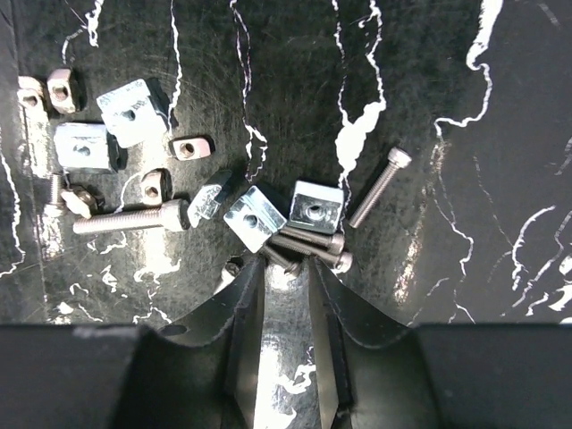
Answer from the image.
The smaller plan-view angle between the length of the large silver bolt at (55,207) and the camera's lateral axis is 88 deg.
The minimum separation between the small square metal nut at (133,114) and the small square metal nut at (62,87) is 1 cm.
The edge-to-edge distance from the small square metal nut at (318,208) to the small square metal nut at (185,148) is 3 cm.
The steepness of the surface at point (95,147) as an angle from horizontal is 9 deg.
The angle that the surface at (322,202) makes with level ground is 10 deg.
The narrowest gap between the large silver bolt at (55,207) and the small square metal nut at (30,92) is 2 cm.
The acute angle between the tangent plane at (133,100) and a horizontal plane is 7 deg.
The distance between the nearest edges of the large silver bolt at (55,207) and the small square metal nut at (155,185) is 3 cm.
